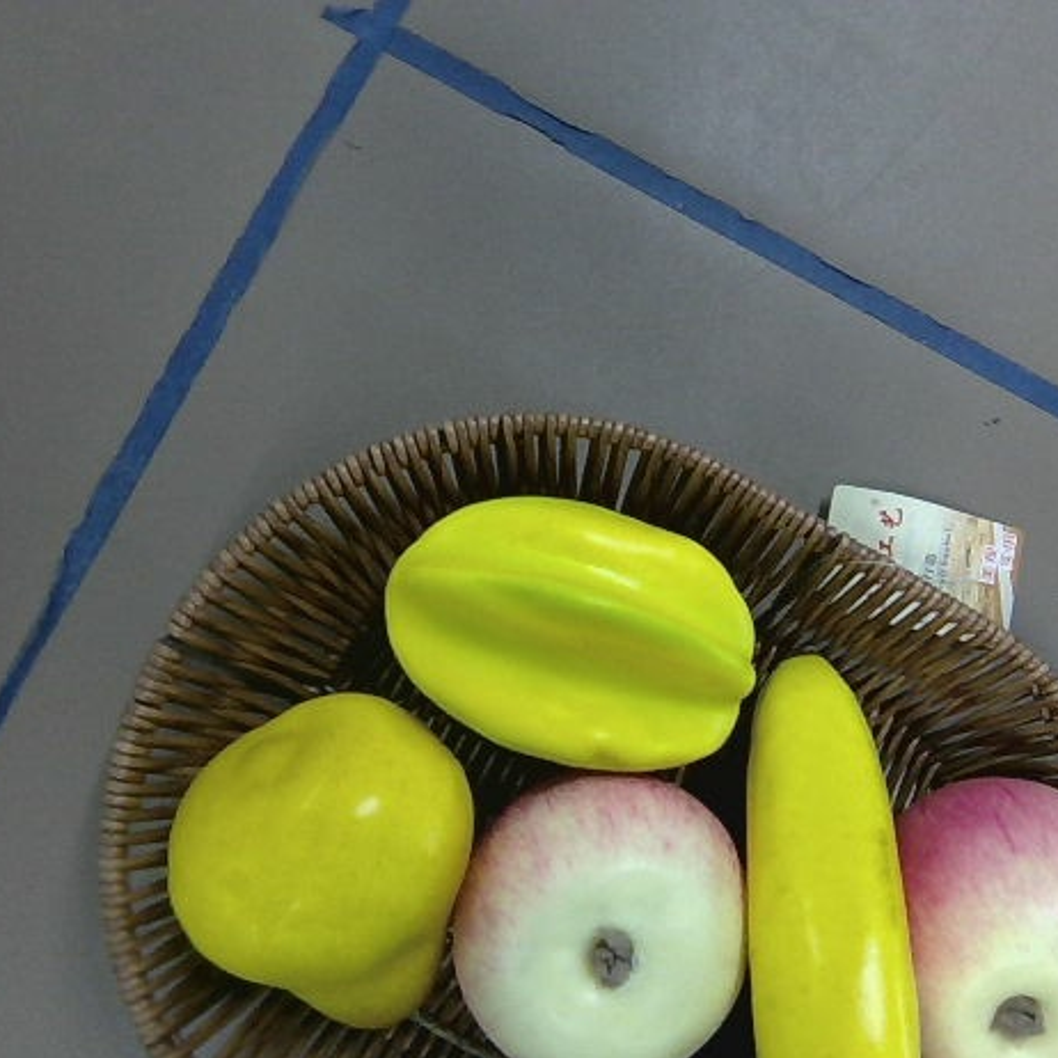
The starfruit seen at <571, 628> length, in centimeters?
around 10.2 cm

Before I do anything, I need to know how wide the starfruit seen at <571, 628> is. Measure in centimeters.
around 6.9 cm

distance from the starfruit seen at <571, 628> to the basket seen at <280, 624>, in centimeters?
around 9.2 cm

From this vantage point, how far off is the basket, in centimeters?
around 30.7 cm

